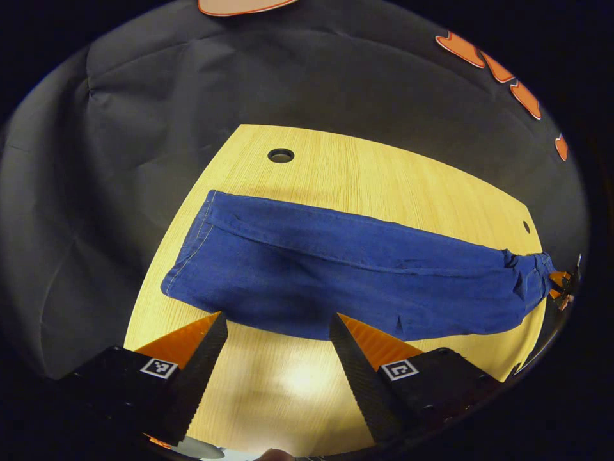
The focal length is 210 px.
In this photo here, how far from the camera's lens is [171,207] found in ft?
1.80

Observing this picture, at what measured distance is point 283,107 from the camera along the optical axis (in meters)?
0.35

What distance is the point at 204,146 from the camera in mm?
432

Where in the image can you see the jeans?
[343,271]

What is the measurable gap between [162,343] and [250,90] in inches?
17.82

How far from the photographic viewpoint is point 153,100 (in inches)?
10.32

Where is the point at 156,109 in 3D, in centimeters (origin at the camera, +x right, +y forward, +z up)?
(-32.5, 28.9, 32.0)

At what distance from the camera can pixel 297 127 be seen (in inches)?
16.24

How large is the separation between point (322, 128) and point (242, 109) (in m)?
0.18

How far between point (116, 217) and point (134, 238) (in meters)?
0.12

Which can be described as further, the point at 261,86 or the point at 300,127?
the point at 300,127

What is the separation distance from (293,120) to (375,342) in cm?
45.7

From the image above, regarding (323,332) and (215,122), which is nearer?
(323,332)

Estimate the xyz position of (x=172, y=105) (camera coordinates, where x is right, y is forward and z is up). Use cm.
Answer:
(-28.0, 29.5, 31.8)

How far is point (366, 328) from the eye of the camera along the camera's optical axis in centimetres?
11.9

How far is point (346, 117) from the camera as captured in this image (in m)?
0.38

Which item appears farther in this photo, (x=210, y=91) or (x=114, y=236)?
(x=114, y=236)

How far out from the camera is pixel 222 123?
37.6 cm
